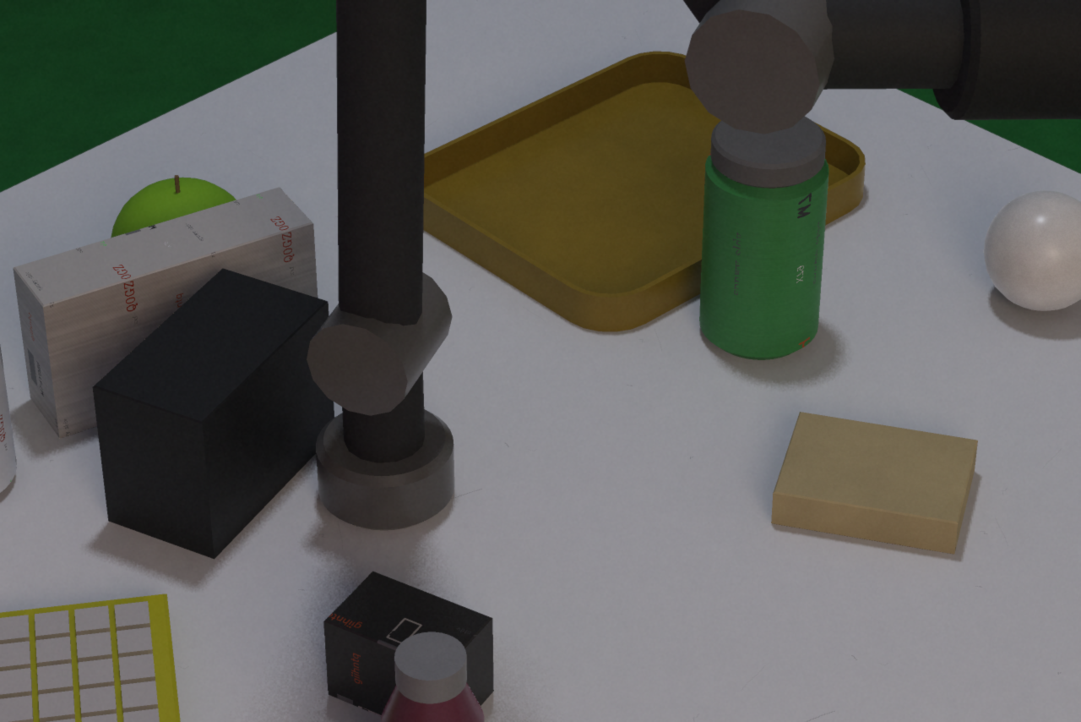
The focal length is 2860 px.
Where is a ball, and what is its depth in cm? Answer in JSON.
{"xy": [1036, 250], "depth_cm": 155.6}
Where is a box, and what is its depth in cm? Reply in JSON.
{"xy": [875, 482], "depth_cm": 144.3}
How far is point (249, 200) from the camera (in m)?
1.535
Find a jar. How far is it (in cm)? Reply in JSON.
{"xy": [763, 239], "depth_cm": 150.9}
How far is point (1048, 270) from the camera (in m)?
1.558
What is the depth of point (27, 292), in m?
1.475
